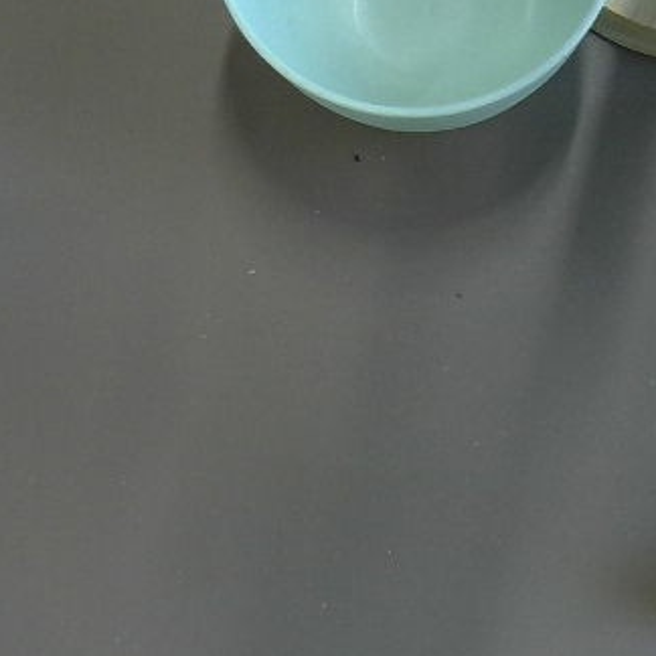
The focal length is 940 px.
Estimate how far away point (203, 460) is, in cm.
34.5
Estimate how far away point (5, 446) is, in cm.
34.8
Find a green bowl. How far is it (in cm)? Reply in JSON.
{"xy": [414, 25], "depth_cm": 34.9}
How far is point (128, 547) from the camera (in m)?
0.343
